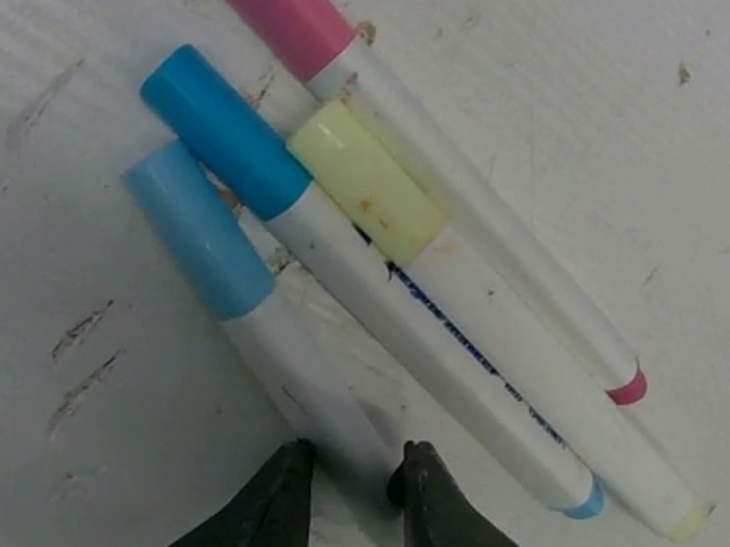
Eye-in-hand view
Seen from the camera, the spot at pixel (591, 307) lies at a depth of fifteen centimetres.
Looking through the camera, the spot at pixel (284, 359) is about fourteen centimetres away.
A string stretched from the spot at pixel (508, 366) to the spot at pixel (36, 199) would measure nine centimetres.
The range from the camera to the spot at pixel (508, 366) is fifteen centimetres.
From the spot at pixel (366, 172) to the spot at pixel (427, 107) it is two centimetres.
